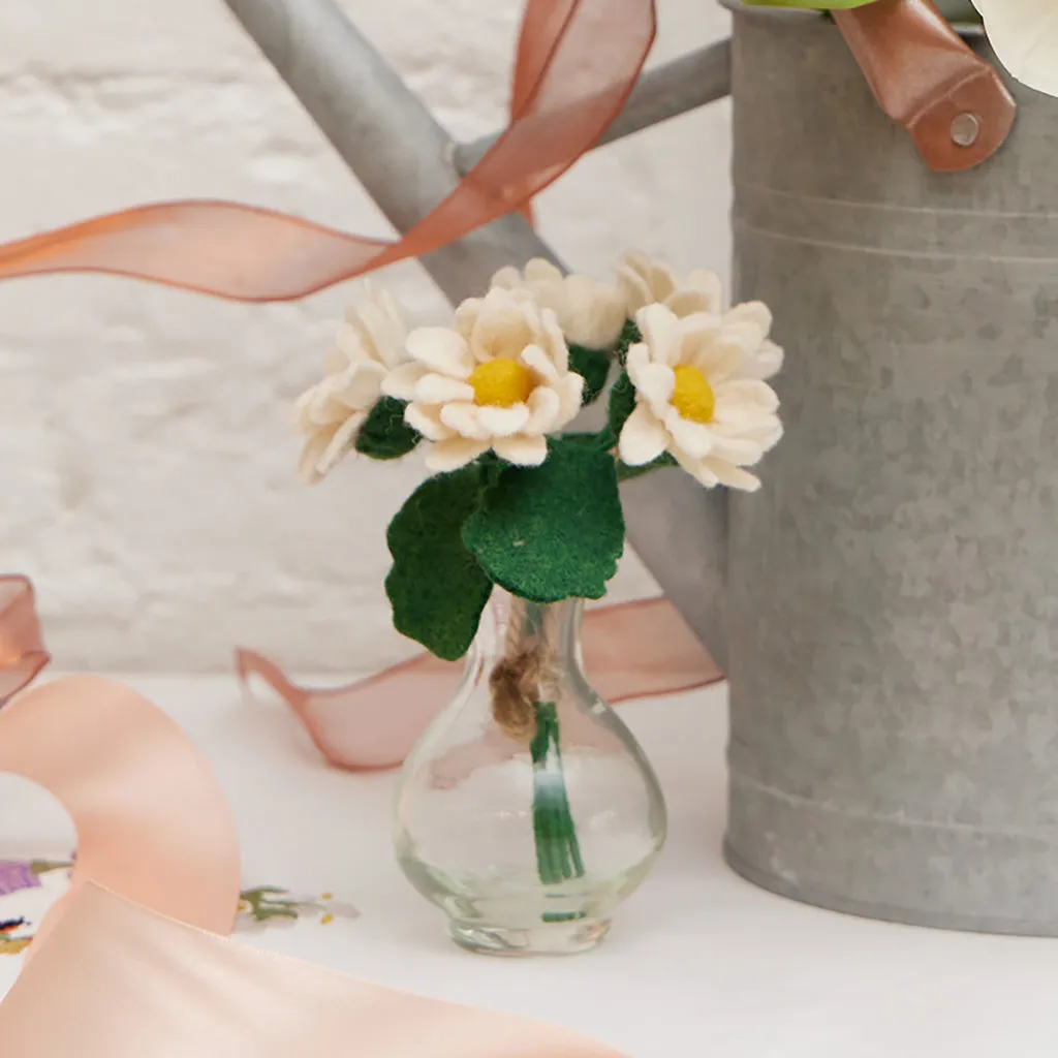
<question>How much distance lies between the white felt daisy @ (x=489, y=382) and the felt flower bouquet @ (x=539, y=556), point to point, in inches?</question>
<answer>Looks like 1.5 inches.</answer>
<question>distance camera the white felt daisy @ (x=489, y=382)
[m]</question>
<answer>It's about 0.610 metres away.</answer>
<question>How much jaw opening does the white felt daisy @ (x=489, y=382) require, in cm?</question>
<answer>The white felt daisy @ (x=489, y=382): about 3.8 centimetres.</answer>
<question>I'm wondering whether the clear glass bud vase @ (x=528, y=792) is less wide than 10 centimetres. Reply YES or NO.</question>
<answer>YES.</answer>
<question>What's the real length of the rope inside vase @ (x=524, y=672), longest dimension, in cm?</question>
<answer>It's about 2.9 centimetres long.</answer>
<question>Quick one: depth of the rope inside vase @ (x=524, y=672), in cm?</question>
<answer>I'd say 64.7 centimetres.</answer>
